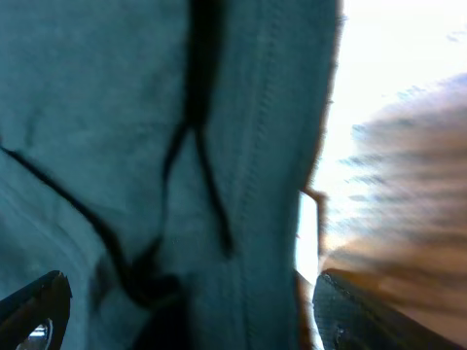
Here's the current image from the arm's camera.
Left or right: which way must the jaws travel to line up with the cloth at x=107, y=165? Left
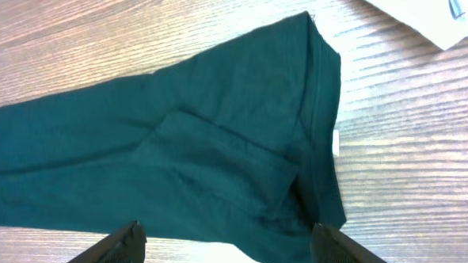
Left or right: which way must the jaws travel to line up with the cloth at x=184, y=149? Left
